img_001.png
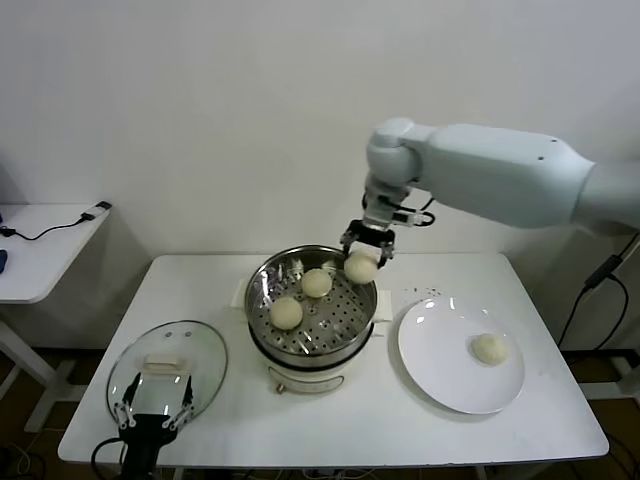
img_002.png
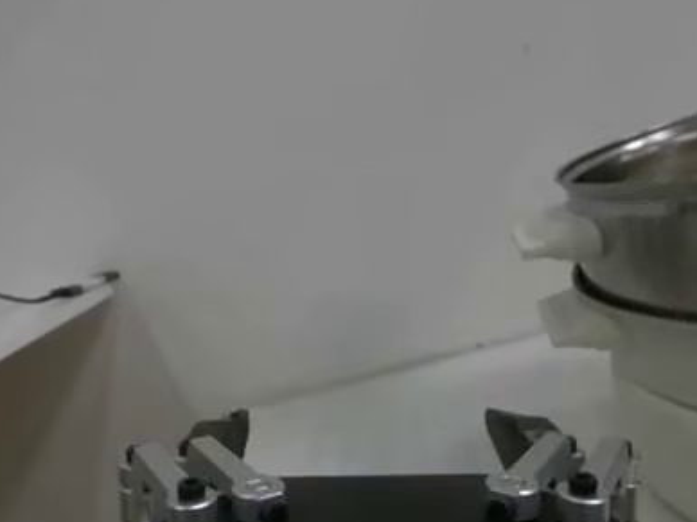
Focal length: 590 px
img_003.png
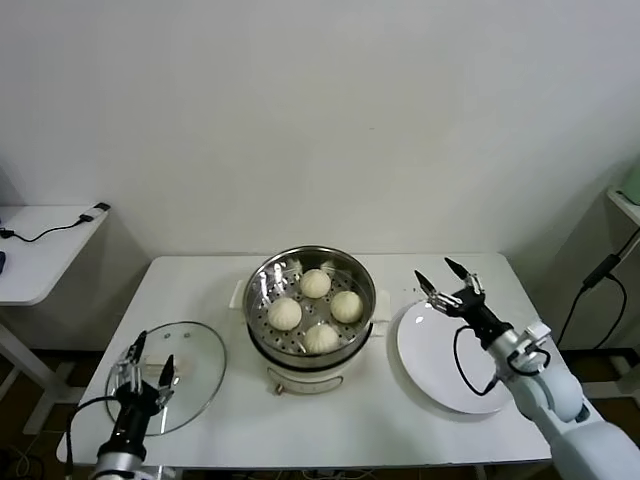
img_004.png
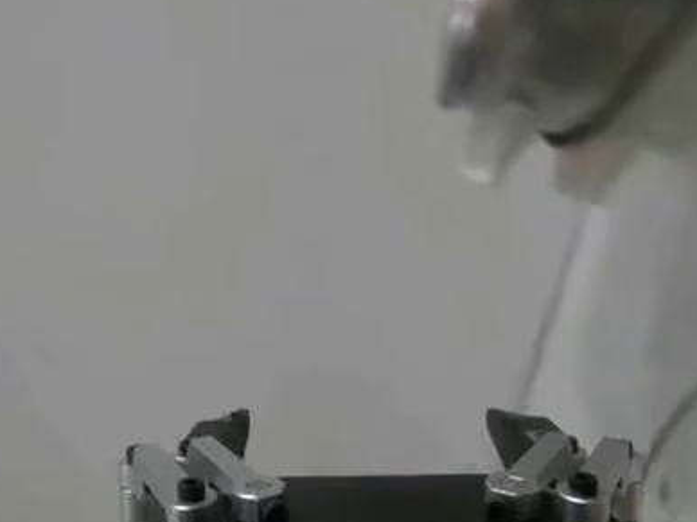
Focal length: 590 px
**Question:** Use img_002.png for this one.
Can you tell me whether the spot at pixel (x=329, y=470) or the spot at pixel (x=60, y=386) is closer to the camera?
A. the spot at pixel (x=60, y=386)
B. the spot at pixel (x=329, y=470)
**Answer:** B. the spot at pixel (x=329, y=470)

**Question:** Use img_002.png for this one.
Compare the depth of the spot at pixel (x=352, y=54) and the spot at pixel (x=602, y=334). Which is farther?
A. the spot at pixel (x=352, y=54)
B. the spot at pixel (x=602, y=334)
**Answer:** A. the spot at pixel (x=352, y=54)

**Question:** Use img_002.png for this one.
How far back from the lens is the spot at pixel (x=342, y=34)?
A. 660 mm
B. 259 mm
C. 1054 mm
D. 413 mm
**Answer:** A. 660 mm

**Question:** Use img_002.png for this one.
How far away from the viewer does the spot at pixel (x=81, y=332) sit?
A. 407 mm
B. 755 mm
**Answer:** B. 755 mm

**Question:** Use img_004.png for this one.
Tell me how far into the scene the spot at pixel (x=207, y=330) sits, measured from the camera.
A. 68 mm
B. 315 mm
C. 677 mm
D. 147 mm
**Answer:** C. 677 mm

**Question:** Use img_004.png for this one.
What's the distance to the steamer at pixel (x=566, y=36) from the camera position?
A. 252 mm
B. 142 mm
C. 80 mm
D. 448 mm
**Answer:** A. 252 mm

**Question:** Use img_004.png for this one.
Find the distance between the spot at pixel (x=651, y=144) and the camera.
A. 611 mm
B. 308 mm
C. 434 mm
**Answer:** B. 308 mm

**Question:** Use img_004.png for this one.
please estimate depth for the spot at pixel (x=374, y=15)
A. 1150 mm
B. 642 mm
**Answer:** B. 642 mm

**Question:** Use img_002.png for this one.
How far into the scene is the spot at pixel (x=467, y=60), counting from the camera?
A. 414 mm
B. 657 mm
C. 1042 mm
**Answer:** B. 657 mm

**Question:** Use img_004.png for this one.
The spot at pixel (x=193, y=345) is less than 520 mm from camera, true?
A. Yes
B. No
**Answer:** B. No

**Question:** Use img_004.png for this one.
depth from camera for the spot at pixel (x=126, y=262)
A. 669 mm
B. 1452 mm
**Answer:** A. 669 mm

